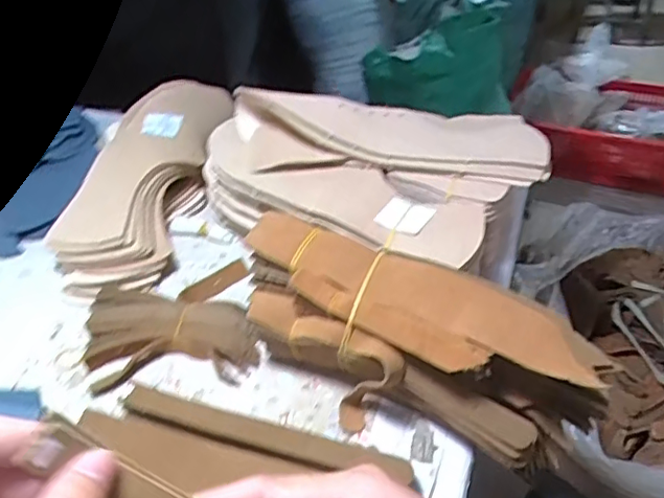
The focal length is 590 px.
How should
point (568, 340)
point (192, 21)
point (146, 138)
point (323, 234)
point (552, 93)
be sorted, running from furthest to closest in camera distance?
point (552, 93) → point (192, 21) → point (146, 138) → point (323, 234) → point (568, 340)

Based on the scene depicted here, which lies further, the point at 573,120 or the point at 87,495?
the point at 573,120

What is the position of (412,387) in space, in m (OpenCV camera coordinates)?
(0.049, 0.085, 0.363)

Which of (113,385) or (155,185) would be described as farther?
(155,185)

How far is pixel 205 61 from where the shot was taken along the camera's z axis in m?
1.93

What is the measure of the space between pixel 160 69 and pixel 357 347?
1794mm

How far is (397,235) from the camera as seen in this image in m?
0.42

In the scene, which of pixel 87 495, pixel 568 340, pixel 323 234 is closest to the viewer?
pixel 87 495

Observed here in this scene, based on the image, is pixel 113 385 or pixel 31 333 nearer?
pixel 113 385

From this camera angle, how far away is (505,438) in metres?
0.35

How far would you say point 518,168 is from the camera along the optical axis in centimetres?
44.7

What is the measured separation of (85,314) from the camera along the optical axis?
0.47 metres

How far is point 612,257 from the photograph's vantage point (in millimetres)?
725

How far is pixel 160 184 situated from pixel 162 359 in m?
0.16

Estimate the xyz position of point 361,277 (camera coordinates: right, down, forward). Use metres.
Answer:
(0.019, 0.018, 0.379)

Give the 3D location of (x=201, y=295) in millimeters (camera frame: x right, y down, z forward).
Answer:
(-104, 37, 472)

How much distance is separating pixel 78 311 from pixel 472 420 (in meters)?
0.32

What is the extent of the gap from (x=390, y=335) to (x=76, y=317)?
0.867 ft

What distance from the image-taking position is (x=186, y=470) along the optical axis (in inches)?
14.18

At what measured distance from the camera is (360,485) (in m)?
0.22

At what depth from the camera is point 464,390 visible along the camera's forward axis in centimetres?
35.2

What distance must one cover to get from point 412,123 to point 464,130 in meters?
0.04

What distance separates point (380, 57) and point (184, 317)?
1.51 meters
